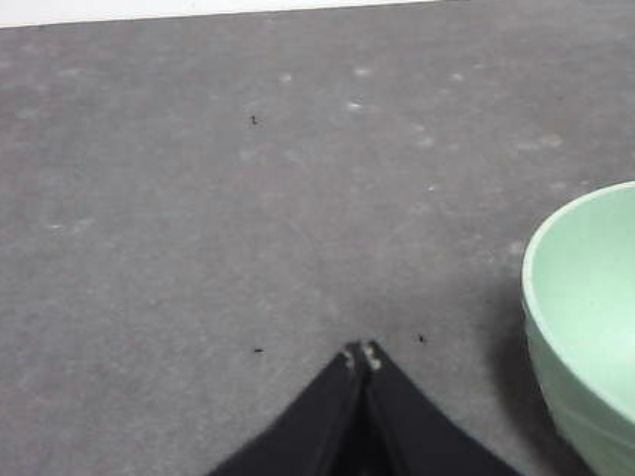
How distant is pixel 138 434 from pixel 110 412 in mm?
18

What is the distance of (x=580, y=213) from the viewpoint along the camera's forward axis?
0.835 feet

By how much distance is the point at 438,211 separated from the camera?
39.4 centimetres

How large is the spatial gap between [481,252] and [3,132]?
36.6 cm

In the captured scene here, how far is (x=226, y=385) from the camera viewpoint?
29.2cm

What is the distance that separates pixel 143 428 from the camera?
276 millimetres

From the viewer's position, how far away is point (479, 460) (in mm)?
86

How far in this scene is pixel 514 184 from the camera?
0.415 meters

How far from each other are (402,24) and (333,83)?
0.571 ft

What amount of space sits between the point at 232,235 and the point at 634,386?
220mm

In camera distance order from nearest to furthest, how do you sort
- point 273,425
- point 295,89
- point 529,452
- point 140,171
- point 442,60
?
point 273,425 < point 529,452 < point 140,171 < point 295,89 < point 442,60

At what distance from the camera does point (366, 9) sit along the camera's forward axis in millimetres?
747

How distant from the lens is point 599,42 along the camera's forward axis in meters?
0.620

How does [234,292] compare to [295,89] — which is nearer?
[234,292]

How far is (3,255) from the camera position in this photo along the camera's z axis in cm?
38.2

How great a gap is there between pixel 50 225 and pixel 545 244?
0.950 feet

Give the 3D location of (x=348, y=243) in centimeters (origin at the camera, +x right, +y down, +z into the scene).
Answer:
(1.7, 0.3, 37.3)

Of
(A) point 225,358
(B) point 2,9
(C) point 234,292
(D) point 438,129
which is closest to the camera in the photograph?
(A) point 225,358

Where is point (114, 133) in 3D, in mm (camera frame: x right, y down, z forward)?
(-147, -76, 507)

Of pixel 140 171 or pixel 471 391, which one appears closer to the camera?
pixel 471 391

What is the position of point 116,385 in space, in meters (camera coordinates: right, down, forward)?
(-0.085, 0.062, 0.296)

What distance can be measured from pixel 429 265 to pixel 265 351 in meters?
0.099
